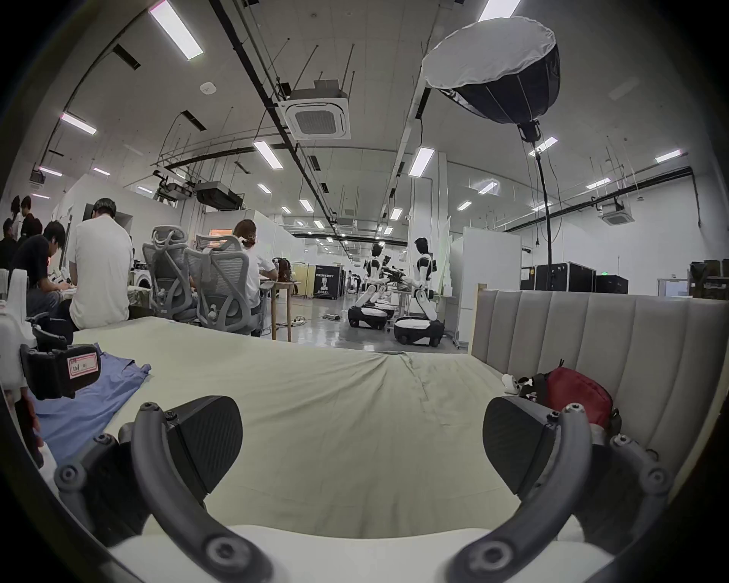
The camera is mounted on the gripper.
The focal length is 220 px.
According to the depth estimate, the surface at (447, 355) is 1.00 meters from the camera.
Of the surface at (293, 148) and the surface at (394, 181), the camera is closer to the surface at (293, 148).
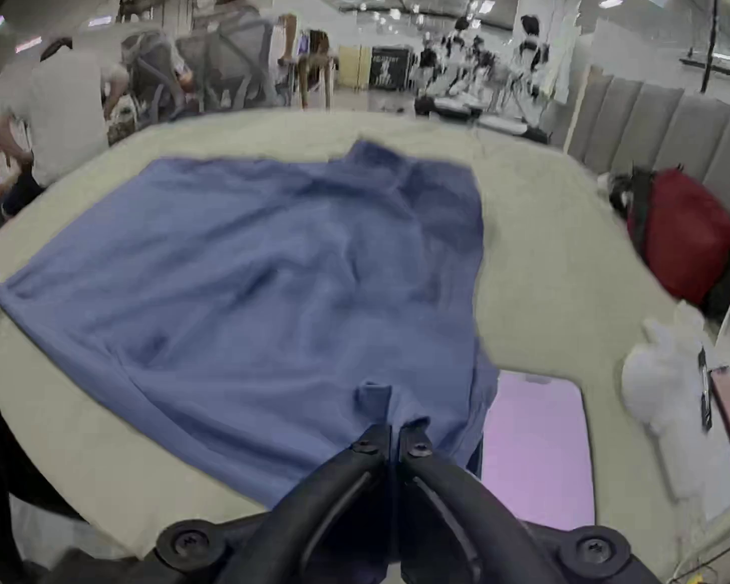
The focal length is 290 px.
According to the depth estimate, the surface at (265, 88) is 1.21 meters from the camera.
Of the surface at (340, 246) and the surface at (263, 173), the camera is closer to the surface at (340, 246).
